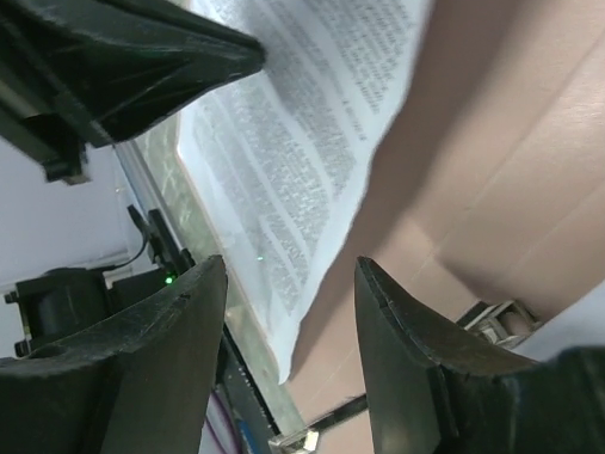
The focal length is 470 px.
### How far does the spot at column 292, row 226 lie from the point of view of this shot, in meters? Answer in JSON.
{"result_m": 0.242}

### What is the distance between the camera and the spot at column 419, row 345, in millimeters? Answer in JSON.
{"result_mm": 79}

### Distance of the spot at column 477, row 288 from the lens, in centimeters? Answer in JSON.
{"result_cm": 14.4}

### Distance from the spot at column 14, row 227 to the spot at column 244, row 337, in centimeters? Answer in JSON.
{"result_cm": 49.1}

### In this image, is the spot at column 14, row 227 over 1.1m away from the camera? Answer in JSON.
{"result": false}

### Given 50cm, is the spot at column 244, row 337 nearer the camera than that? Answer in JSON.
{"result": true}

